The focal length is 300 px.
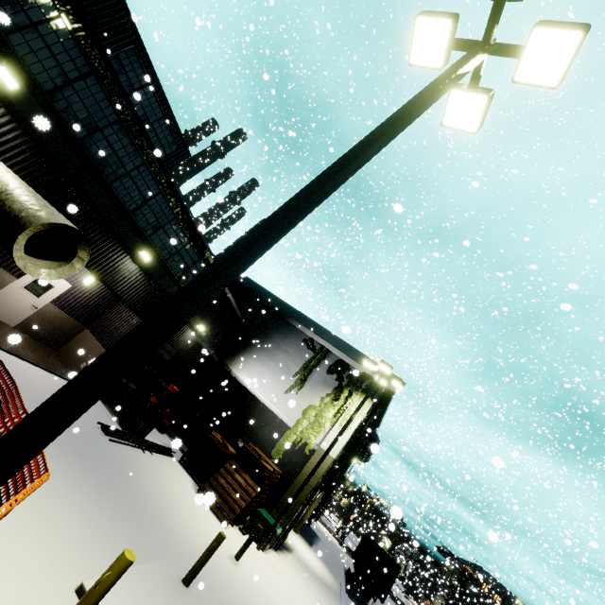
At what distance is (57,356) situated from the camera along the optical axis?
13.0 metres

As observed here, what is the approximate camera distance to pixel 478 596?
6625 centimetres

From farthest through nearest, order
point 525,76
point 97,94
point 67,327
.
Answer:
point 67,327 → point 97,94 → point 525,76

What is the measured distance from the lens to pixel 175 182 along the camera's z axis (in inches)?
1293

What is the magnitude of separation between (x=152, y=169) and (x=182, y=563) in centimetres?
1199

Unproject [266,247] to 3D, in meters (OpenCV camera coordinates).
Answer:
(-0.34, -0.52, 2.85)

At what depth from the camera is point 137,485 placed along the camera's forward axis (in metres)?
9.33

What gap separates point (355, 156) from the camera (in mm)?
3326

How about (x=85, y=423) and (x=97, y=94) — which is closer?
(x=97, y=94)

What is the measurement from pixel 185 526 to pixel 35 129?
1233cm

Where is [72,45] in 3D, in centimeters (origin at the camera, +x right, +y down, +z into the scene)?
(-603, -672, 792)

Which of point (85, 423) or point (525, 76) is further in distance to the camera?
point (85, 423)

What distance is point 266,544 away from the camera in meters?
13.1

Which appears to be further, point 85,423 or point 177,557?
point 85,423

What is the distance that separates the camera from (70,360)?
13.2 m

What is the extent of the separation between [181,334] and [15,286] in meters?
6.90

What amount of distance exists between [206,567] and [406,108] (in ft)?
36.9

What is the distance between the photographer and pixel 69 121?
8.62 meters

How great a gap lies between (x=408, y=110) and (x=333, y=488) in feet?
119

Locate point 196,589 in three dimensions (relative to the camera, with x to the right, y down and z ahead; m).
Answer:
(-2.46, 6.64, 7.00)

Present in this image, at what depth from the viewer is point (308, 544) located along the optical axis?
22.7 metres

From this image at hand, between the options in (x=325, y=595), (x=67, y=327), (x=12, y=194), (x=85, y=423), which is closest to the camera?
(x=12, y=194)

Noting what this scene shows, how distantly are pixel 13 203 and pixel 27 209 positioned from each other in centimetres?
37
